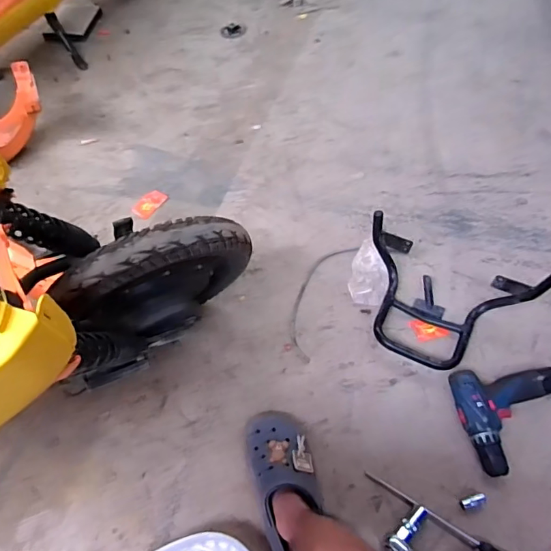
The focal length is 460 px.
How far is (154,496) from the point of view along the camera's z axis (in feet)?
2.534

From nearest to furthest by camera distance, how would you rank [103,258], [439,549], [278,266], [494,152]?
[103,258]
[439,549]
[278,266]
[494,152]

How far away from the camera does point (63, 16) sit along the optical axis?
159.8 cm

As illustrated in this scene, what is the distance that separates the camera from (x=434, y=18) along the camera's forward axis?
168.9cm

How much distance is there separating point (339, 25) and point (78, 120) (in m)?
0.891

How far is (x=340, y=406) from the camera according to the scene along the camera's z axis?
2.874 ft

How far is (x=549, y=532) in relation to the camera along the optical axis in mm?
752

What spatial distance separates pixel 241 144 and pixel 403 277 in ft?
1.880

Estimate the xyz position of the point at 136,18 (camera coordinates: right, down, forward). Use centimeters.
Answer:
(-50.0, -90.1, 164.6)

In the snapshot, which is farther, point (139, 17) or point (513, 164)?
point (139, 17)

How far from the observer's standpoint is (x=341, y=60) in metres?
1.470

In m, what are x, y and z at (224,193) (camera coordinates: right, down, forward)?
(-0.139, -0.205, 1.186)

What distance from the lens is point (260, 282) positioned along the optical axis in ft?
3.378

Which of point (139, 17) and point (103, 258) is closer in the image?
point (103, 258)

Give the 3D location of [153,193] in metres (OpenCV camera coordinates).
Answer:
(-0.320, -0.206, 1.174)

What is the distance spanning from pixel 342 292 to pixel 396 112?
0.621 meters

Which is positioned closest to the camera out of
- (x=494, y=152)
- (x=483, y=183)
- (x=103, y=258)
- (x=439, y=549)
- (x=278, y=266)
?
(x=103, y=258)

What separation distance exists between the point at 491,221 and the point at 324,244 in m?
0.396

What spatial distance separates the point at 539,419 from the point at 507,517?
188 mm

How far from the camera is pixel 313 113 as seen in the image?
1.346 meters

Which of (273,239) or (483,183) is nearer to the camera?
(273,239)

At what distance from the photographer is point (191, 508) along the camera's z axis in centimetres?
76.3

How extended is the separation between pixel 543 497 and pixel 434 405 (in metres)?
0.213
